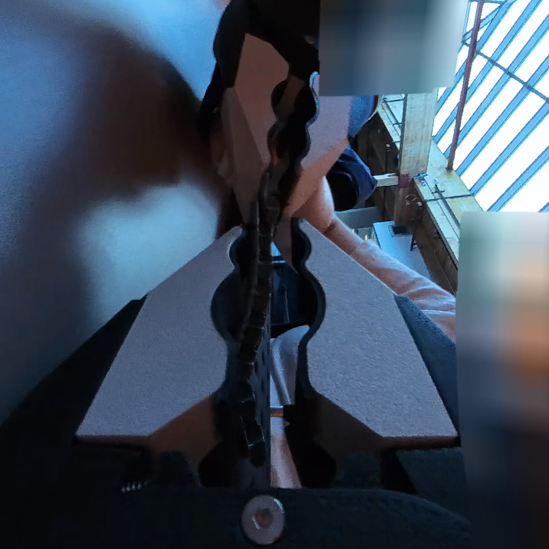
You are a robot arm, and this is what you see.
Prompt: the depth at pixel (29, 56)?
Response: 8.8 centimetres

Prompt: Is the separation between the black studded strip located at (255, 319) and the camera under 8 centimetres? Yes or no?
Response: No

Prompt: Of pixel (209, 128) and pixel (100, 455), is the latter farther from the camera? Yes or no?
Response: No

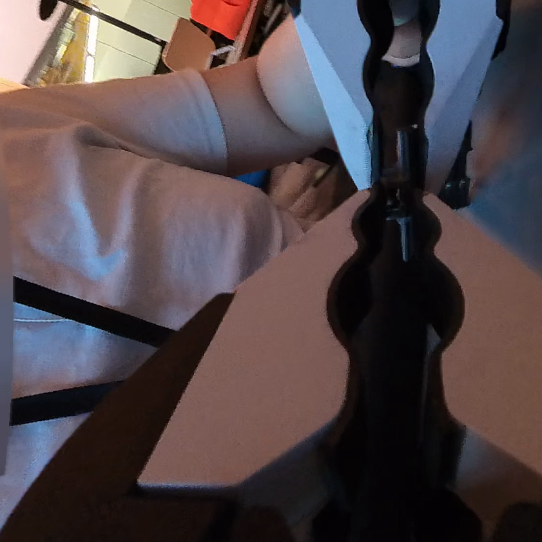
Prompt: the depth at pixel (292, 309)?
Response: 9.4 centimetres

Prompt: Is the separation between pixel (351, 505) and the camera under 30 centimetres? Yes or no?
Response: Yes

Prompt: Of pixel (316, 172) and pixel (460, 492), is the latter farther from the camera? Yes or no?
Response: No

